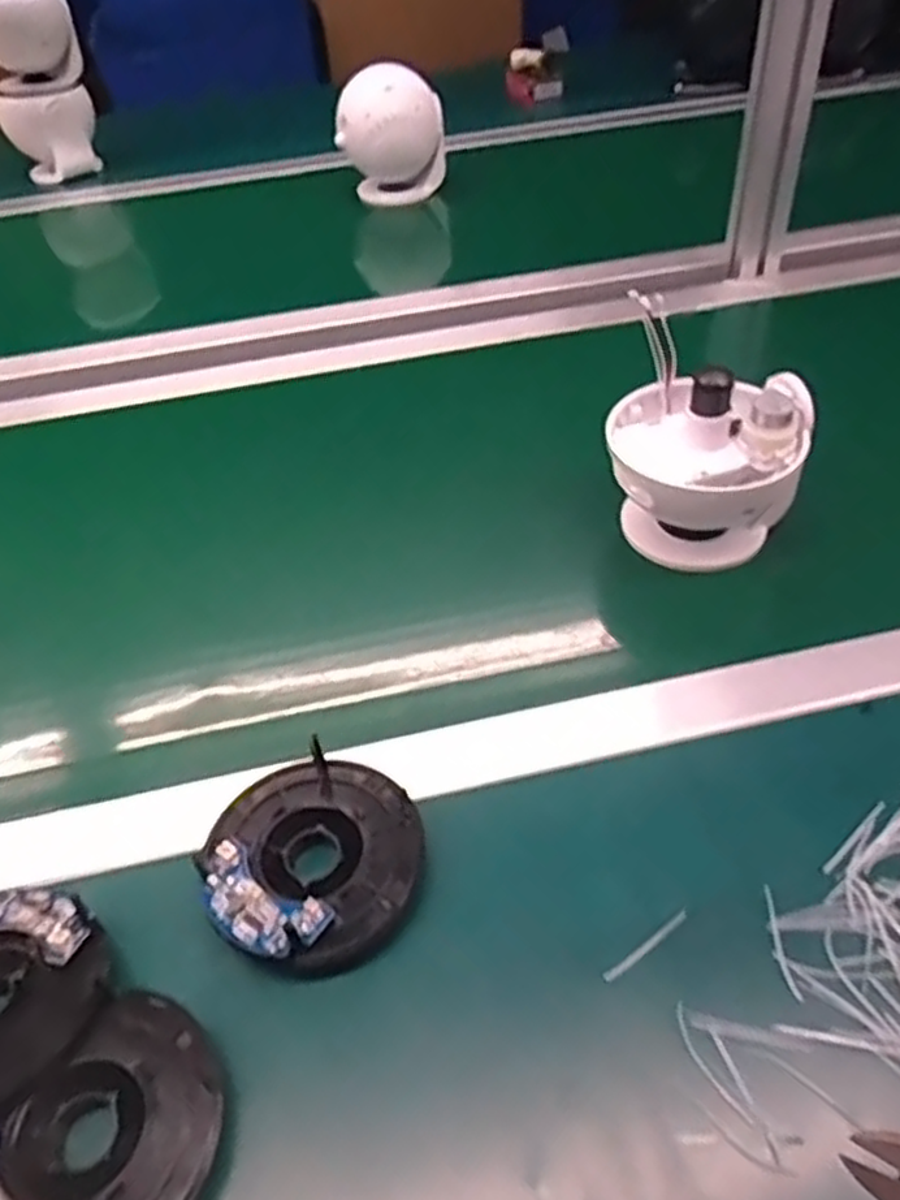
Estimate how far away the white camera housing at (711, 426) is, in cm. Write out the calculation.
Endpoints: (657, 295), (659, 566)
Actual span ≈ 16.9 cm
Apparent span = √((659 − 657)² + (566 − 295)²) = 271 px
Focal length ≈ 870 px
Distance = focal length × actual span ÷ apparent span = 870 × 16.9 ÷ 271 = 54.3 cm
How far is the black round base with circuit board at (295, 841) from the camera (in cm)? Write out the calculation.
Endpoints: (378, 771), (262, 965)
Actual span ≈ 10.5 cm
Apparent span = √((378 − 262)² + (965 − 771)²) = 226 px
Distance = focal length × actual span ÷ apparent span = 870 × 10.5 ÷ 226 = 40.4 cm
